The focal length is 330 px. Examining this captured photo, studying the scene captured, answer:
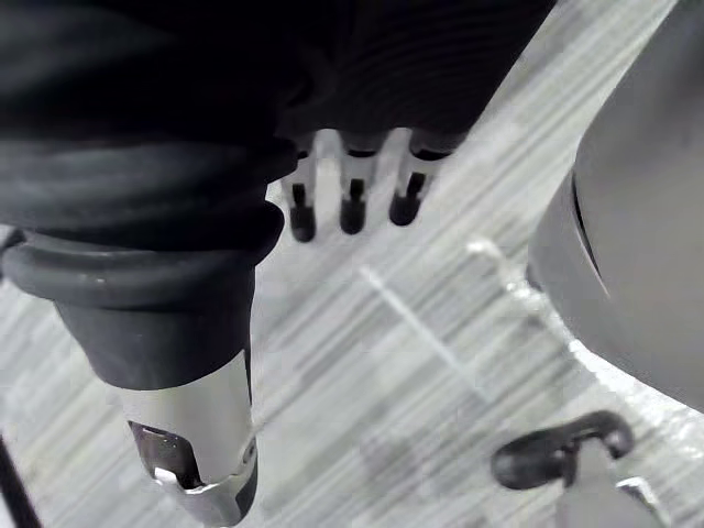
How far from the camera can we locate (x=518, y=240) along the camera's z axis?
488 mm

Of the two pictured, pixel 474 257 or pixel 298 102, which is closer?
pixel 298 102

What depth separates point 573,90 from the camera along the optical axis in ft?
1.58

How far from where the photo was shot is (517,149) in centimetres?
49.9

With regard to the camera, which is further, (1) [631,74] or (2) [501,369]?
(2) [501,369]

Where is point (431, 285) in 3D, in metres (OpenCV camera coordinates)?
(0.139, 0.014, 0.521)

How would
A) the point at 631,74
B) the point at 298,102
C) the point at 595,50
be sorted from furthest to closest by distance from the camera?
the point at 595,50 → the point at 631,74 → the point at 298,102

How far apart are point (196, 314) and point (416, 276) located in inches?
19.26

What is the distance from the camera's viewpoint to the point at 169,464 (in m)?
0.07

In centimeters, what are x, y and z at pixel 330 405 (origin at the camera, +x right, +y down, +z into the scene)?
(-2.1, 21.7, 55.6)

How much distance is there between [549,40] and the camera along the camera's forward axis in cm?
49.9

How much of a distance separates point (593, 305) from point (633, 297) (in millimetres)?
28

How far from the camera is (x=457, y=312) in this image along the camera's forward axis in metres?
0.51

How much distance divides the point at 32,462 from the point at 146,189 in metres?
1.11

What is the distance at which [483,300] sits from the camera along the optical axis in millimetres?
498

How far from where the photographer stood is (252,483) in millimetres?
94

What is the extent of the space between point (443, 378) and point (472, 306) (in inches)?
4.70

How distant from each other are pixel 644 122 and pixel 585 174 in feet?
0.11

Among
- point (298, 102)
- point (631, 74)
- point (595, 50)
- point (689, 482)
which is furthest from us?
point (595, 50)

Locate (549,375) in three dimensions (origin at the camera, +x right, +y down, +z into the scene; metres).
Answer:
(0.291, 0.140, 0.467)

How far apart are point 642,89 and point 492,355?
442 mm

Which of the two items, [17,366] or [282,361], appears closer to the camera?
[282,361]

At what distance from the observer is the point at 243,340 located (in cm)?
7.4
